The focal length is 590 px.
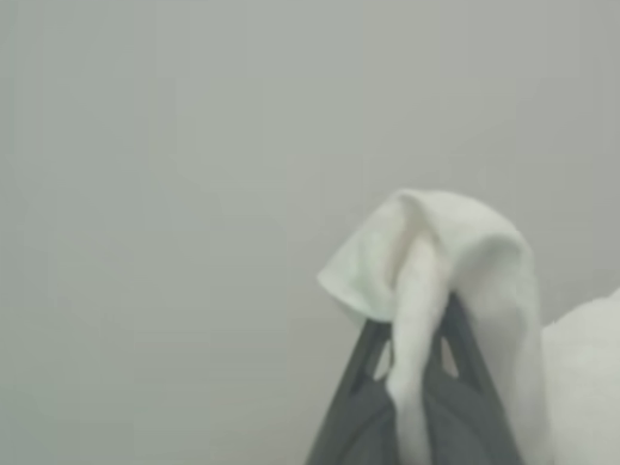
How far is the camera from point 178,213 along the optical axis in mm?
435

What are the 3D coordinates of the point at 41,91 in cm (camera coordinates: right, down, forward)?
(-16.5, -8.8, 41.4)

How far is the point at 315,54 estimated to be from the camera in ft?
1.371

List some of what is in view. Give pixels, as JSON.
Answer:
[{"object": "white sleeve", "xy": [441, 256]}]

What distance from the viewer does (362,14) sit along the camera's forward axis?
0.415 meters

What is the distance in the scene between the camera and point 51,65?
412 mm

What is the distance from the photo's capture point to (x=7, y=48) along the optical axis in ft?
1.341

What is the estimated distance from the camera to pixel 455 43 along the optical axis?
0.422 m

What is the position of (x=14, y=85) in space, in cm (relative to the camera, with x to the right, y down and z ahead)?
(-18.0, -9.1, 41.2)

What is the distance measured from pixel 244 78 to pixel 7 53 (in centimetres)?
14.1

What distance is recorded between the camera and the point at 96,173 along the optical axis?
42.4 cm

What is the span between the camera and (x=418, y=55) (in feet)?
1.387

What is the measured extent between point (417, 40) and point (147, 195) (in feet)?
0.707

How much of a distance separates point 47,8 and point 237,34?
113mm
